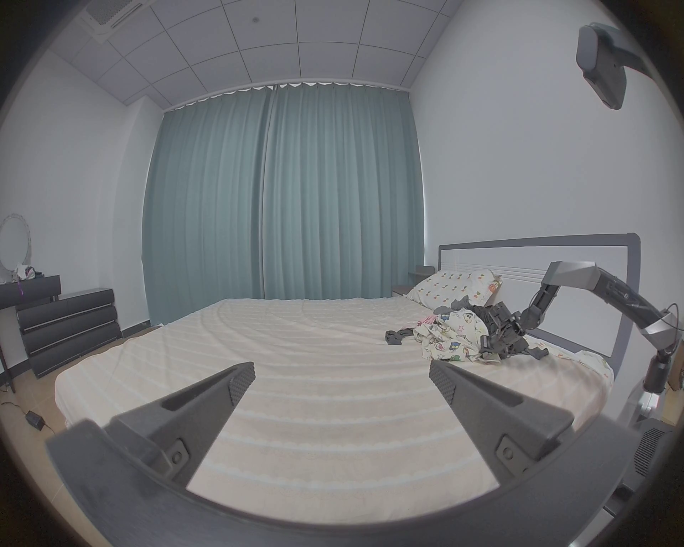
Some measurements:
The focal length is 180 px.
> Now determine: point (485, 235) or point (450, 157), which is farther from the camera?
point (450, 157)
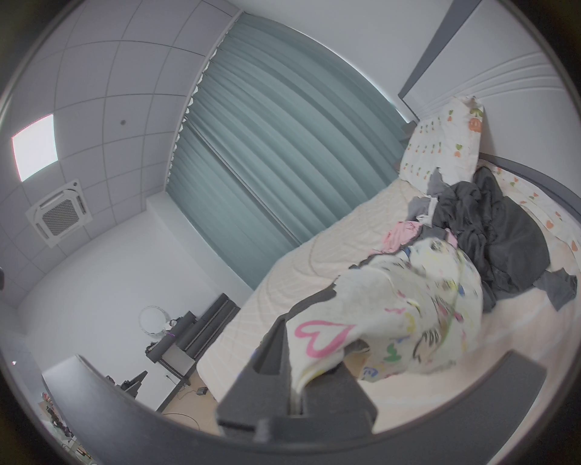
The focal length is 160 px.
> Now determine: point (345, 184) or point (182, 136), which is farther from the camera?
point (182, 136)
